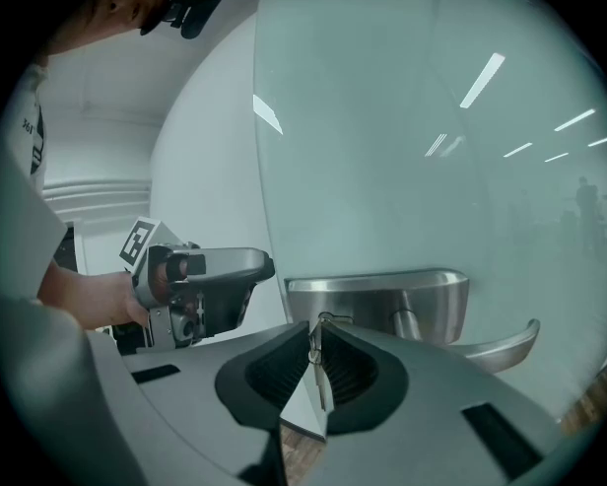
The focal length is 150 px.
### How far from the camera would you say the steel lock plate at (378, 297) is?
Looks like 10.8 cm.

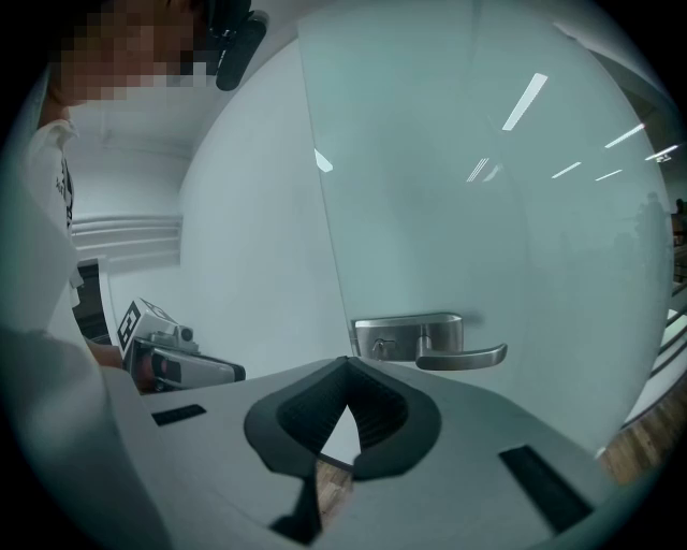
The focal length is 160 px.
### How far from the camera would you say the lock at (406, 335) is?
Looks like 22.3 cm.

